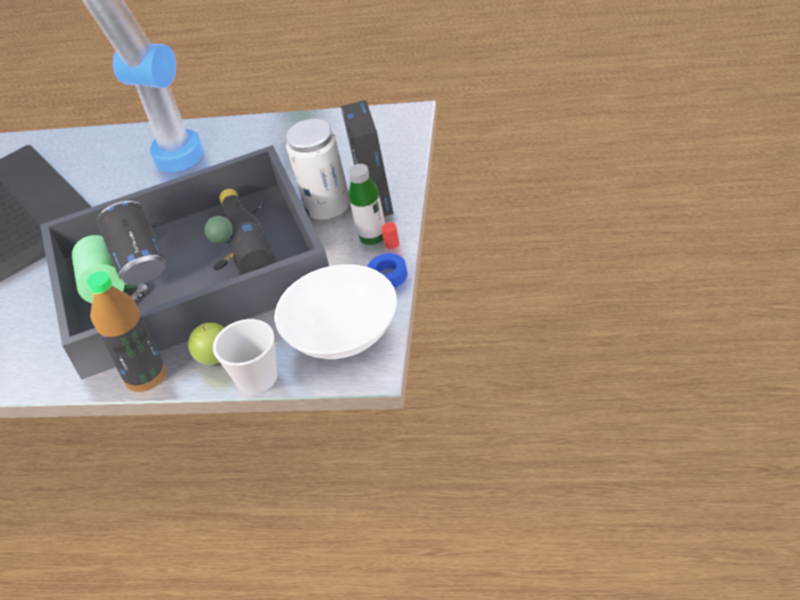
### Say how far the ball at (x=218, y=229) is from the jar at (x=318, y=169). (Unit: m)
Roughly 0.2 metres.

### Give the depth of the ball at (x=218, y=229) relative to the camera. (Unit: m)
It's about 1.6 metres away.

### Determine whether the jar at (x=318, y=169) or the spot at pixel (x=591, y=14) is closer to the camera.
Looks like the jar at (x=318, y=169).

### Is the spot at pixel (x=659, y=5) or is the can at (x=131, y=242) the farther one from the camera?
The spot at pixel (x=659, y=5) is the farther one.

### What's the camera depth reading for the spot at pixel (x=289, y=523), in m?
It's 2.1 metres away.

